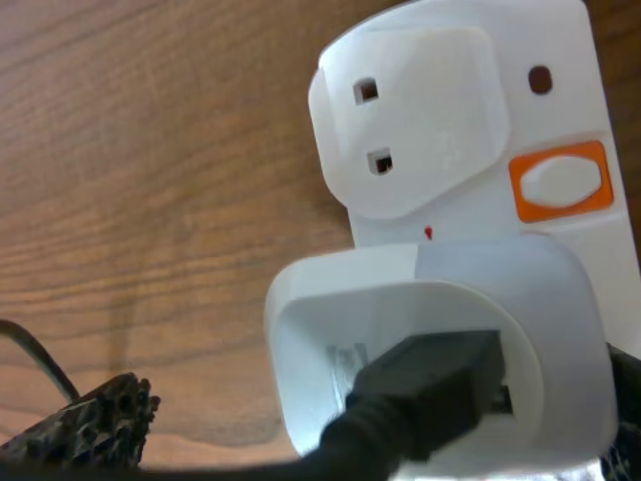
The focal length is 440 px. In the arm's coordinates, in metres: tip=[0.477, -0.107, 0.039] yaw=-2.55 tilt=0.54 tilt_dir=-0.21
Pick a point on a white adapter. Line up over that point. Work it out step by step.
White adapter: at (323, 315)
Where the gripper would land: (345, 398)
Gap right in the image ≈ -0.001 m
Gap up in the image ≈ 0.020 m
Image right, in the arm's axes = (cos(yaw), sin(yaw)) = (cos(-2.55), sin(-2.55)) = (-0.830, -0.558)
Image up, in the arm's axes = (-sin(yaw), cos(yaw)) = (0.558, -0.830)
Move = gap right * image right + gap up * image up = -0.001 * (-0.830, -0.558) + 0.020 * (0.558, -0.830) = (0.012, -0.016) m
New position = tip + move = (0.477, -0.107) + (0.012, -0.016) = (0.489, -0.123) m
Length of the move = sqrt(0.012^2 + (-0.016)^2) = 0.02000 m
Lined up to begin with (within 0.02 m)? 0.02000 >= 0.02, so no
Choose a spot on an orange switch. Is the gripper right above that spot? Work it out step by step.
Orange switch: at (562, 181)
Where the gripper would land: (345, 398)
Gap right in the image ≈ 0.043 m
Gap up in the image ≈ 0.048 m
Image right, in the arm's axes = (cos(yaw), sin(yaw)) = (cos(-2.55), sin(-2.55)) = (-0.830, -0.558)
Image up, in the arm's axes = (-sin(yaw), cos(yaw)) = (0.558, -0.830)
Move = gap right * image right + gap up * image up = 0.043 * (-0.830, -0.558) + 0.048 * (0.558, -0.830) = (-0.009, -0.064) m
New position = tip + move = (0.477, -0.107) + (-0.009, -0.064) = (0.468, -0.171) m
Length of the move = sqrt((-0.009)^2 + (-0.064)^2) = 0.065 m
Lined up (within 0.02 m)? 0.065 >= 0.02, so no
